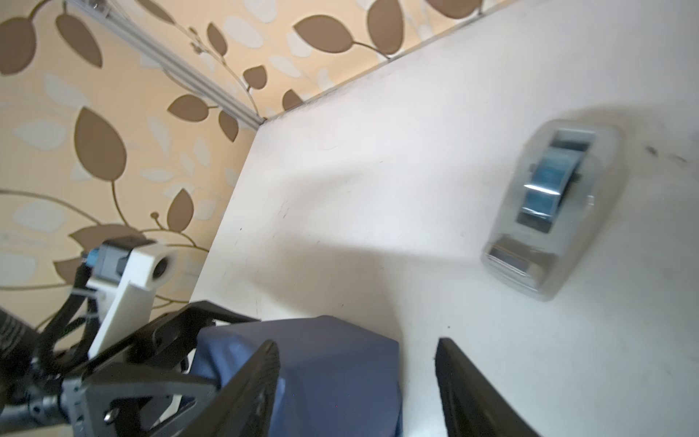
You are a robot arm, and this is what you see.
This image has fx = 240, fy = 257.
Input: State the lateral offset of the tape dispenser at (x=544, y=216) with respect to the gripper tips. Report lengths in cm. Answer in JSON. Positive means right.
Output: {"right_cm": 13.0}
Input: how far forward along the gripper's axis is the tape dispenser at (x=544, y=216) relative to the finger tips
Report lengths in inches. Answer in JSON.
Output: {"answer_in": 3.4}
